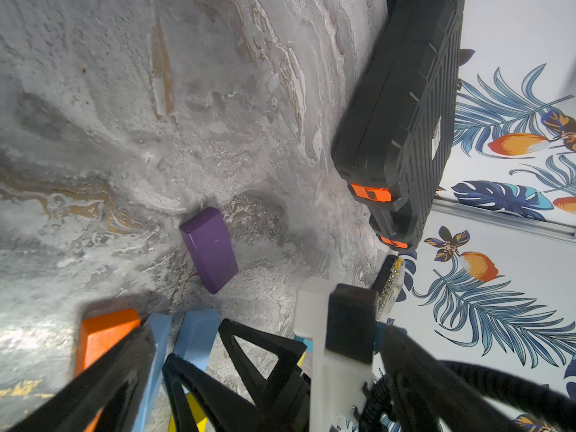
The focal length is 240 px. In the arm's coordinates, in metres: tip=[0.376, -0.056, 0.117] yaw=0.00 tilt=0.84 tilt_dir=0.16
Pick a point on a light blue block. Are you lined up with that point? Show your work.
Light blue block: pixel (198, 327)
Where the gripper would land if lowered straight down: (150, 248)
Error right in the picture: about 0.019 m
Error up in the picture: about -0.069 m
Picture right, in the arm's axes = (cos(yaw), sin(yaw)) = (cos(0.00), sin(0.00)) = (1.000, 0.000)
Picture up, in the arm's axes = (-sin(yaw), cos(yaw)) = (0.000, 1.000)
Move = error right * picture right + error up * picture up = 0.019 * (1.000, 0.000) + (-0.069) * (0.000, 1.000) = (0.019, -0.069) m
Target = tip + move = (0.376, -0.056) + (0.019, -0.069) = (0.395, -0.125) m
Distance to move = sqrt(0.019^2 + (-0.069)^2) = 0.072 m
Lined up (within 0.02 m)? 0.072 >= 0.02, so no
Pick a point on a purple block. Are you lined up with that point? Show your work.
Purple block: pixel (203, 230)
Where the gripper would land if lowered straight down: (150, 248)
Error right in the picture: about 0.031 m
Error up in the picture: about 0.006 m
Picture right, in the arm's axes = (cos(yaw), sin(yaw)) = (cos(0.00), sin(0.00)) = (1.000, 0.000)
Picture up, in the arm's axes = (-sin(yaw), cos(yaw)) = (0.000, 1.000)
Move = error right * picture right + error up * picture up = 0.031 * (1.000, 0.000) + 0.006 * (0.000, 1.000) = (0.031, 0.006) m
Target = tip + move = (0.376, -0.056) + (0.031, 0.006) = (0.407, -0.050) m
Distance to move = sqrt(0.031^2 + 0.006^2) = 0.032 m
Lined up (within 0.02 m)? 0.032 >= 0.02, so no
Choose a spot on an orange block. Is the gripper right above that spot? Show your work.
Orange block: pixel (102, 330)
Where the gripper would land if lowered straight down: (150, 248)
Error right in the picture: about -0.038 m
Error up in the picture: about -0.029 m
Picture right, in the arm's axes = (cos(yaw), sin(yaw)) = (cos(0.00), sin(0.00)) = (1.000, 0.000)
Picture up, in the arm's axes = (-sin(yaw), cos(yaw)) = (0.000, 1.000)
Move = error right * picture right + error up * picture up = -0.038 * (1.000, 0.000) + (-0.029) * (0.000, 1.000) = (-0.038, -0.029) m
Target = tip + move = (0.376, -0.056) + (-0.038, -0.029) = (0.338, -0.085) m
Distance to move = sqrt((-0.038)^2 + (-0.029)^2) = 0.048 m
Lined up (within 0.02 m)? 0.048 >= 0.02, so no
